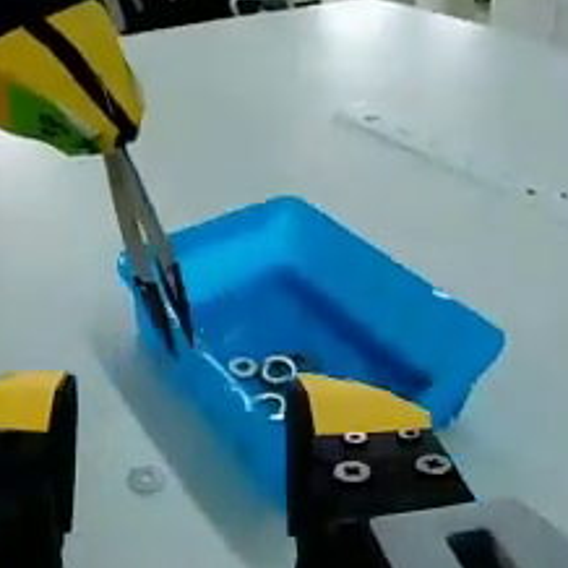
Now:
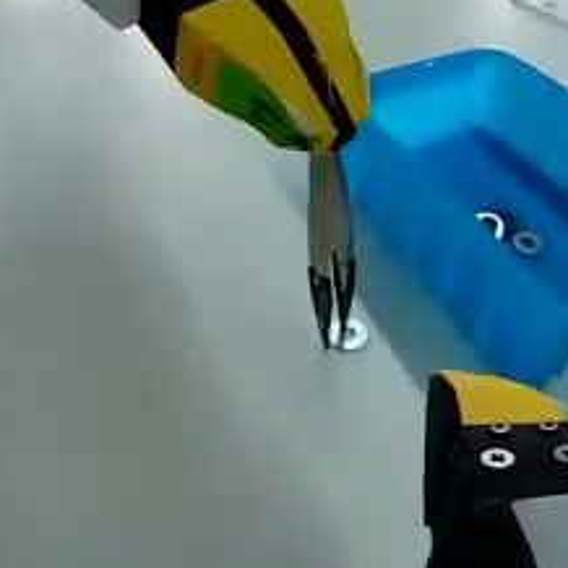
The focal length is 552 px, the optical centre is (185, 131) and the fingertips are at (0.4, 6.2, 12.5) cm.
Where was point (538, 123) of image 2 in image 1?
[333, 266]
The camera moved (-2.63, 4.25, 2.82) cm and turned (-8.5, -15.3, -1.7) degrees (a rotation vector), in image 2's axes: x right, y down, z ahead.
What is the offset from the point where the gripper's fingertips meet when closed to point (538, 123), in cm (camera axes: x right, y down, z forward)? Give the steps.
Match in image 1: (333, 266)
Lens distortion: too large to triangulate
Estimated depth: about 25.5 cm
Right of the camera: about 19.1 cm
Down from the camera: about -0.4 cm
From the fingertips = (right, down, depth) - fingertips = (19.1, -0.4, 25.5) - (0.4, 6.2, 12.5) = (18.7, -6.6, 13.0) cm
Between the fingers? no
